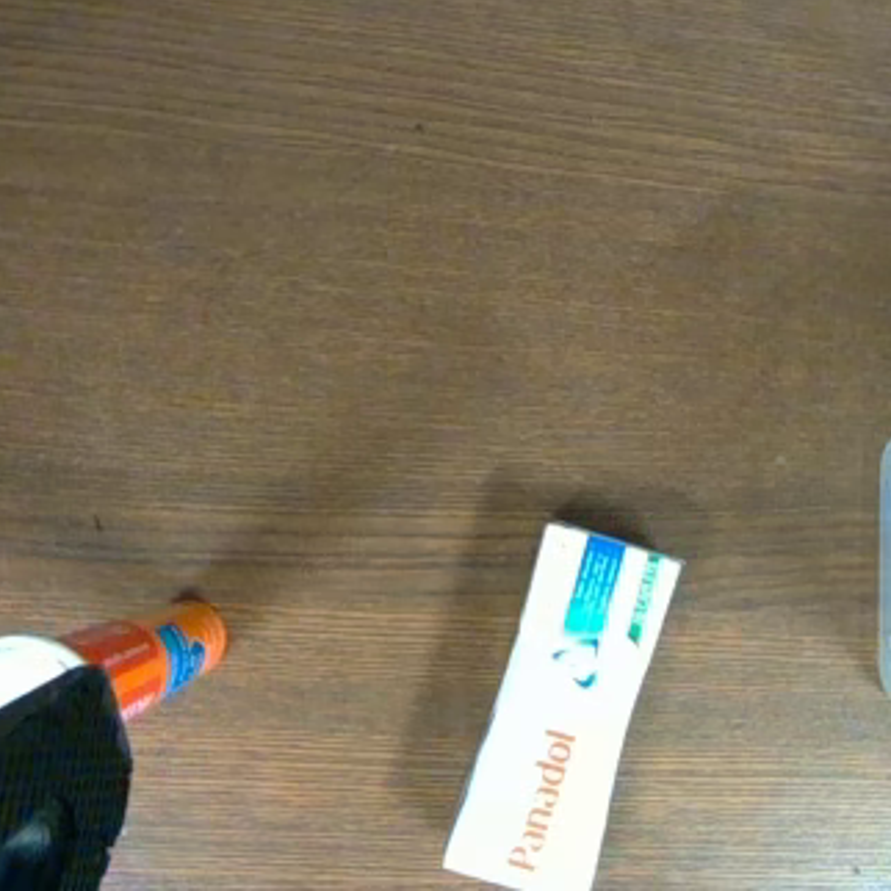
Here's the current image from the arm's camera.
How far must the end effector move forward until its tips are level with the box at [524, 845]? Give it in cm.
13.1 centimeters in the pointing direction.
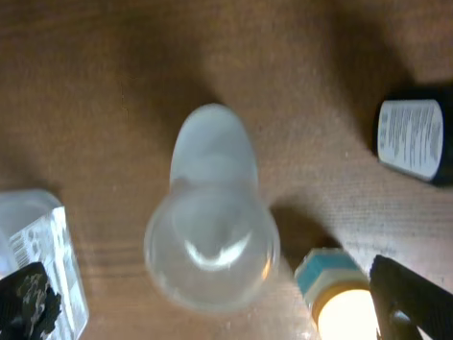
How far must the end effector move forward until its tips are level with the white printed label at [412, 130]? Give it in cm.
7.4 centimeters in the pointing direction.
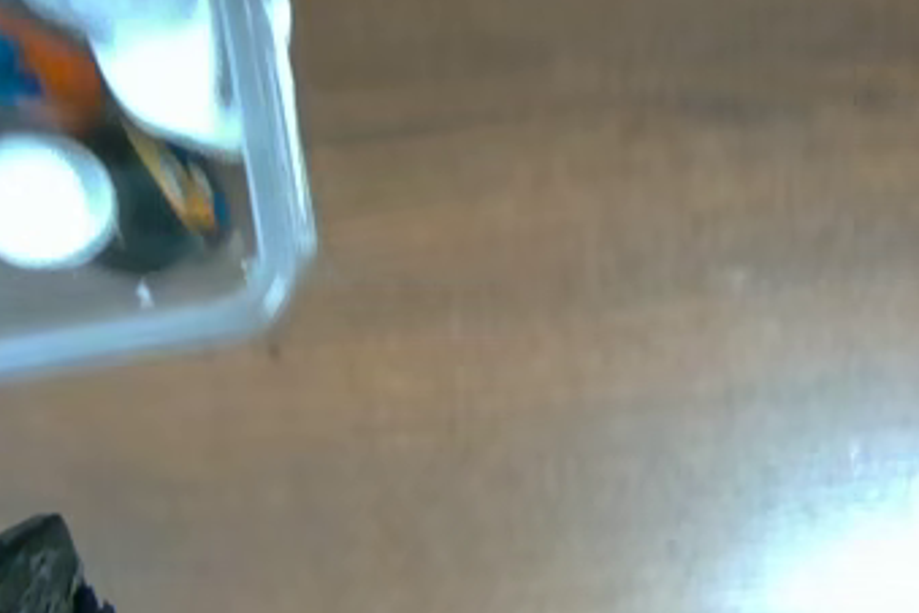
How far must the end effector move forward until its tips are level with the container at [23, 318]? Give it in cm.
21.5 centimeters in the pointing direction.
